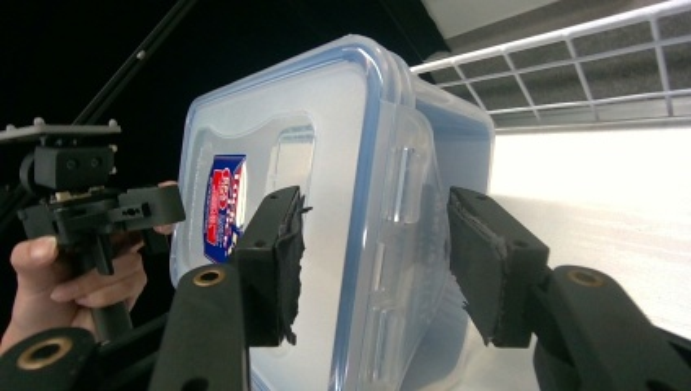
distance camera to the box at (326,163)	13 centimeters
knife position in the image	Not in frame
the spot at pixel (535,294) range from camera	7 centimeters
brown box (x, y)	Not in the image
